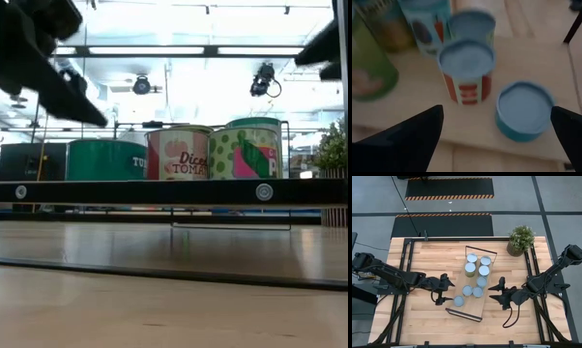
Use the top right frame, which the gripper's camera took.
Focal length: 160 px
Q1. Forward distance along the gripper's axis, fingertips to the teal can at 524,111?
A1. 6.3cm

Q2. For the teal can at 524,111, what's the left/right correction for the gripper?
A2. right 3.3cm

